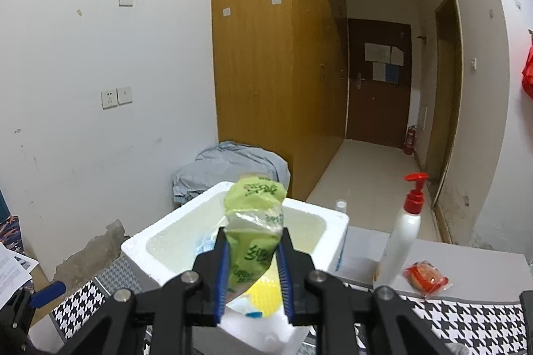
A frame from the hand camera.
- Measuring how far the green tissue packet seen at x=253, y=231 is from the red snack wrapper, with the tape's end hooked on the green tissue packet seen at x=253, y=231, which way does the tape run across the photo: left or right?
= right
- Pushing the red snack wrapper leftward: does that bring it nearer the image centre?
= yes
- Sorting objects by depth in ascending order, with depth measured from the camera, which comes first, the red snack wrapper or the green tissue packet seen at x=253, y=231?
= the green tissue packet
